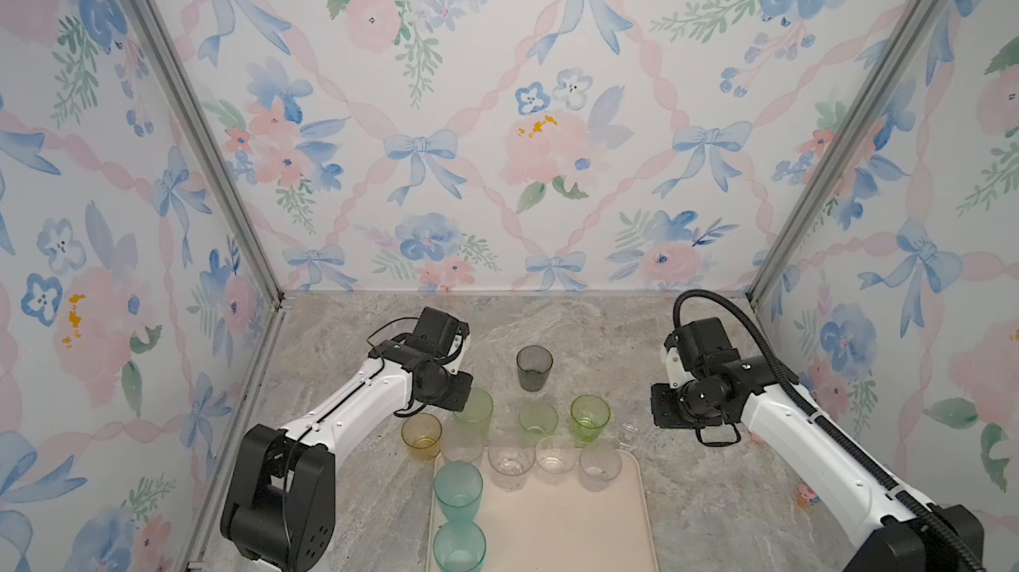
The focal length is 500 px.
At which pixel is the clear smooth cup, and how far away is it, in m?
(510, 458), 0.955 m
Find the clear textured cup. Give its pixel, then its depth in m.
(556, 456), 0.950 m
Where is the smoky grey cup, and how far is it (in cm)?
(533, 362), 110.8 cm
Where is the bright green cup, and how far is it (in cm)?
(589, 415), 101.8 cm
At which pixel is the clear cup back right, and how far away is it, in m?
(610, 384), 1.084 m
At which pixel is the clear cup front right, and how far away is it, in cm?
(635, 428), 99.9 cm
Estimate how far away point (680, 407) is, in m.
0.735
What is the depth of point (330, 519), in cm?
50.8
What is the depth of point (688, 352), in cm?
69.0
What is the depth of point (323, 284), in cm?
126.7
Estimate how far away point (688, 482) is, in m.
0.939
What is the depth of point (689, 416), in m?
0.728
